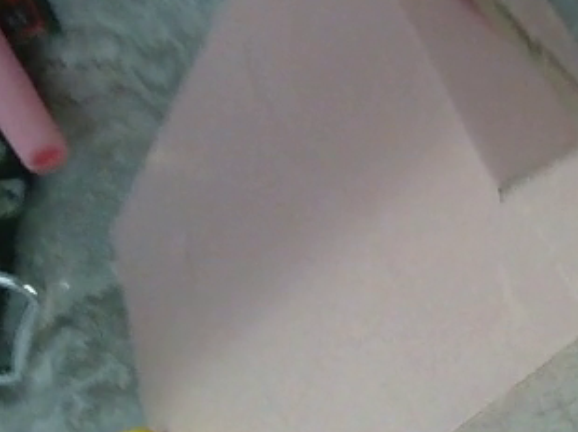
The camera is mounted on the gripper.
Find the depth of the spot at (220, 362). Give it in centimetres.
Approx. 23.5 centimetres.
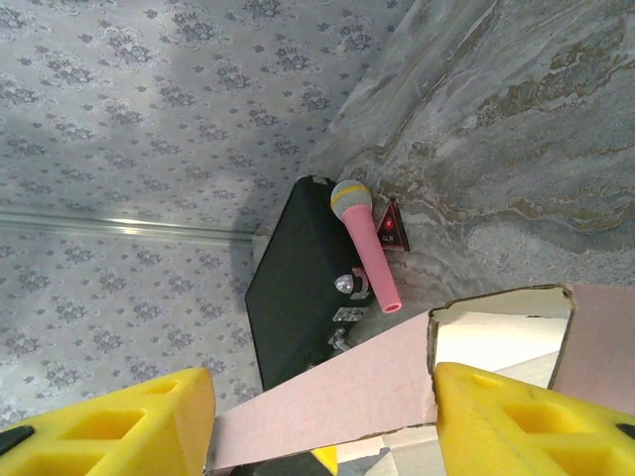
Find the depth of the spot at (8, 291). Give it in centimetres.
Approx. 68.4 centimetres.
